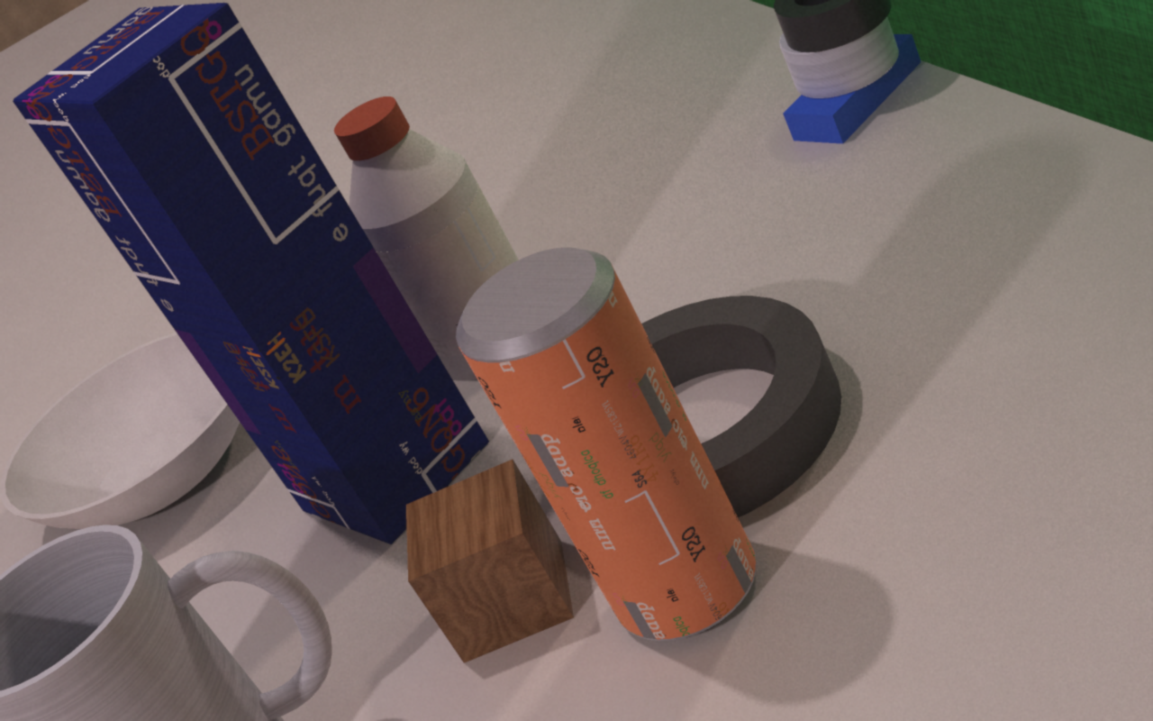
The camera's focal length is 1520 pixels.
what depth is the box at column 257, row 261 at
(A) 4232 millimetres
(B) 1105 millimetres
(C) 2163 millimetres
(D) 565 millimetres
(D)
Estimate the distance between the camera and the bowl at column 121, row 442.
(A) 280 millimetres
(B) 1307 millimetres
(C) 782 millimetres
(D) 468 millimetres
(C)
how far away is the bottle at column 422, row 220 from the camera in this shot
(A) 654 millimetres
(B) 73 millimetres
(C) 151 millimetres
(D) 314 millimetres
(A)
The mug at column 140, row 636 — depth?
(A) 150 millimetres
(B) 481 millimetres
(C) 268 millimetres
(B)
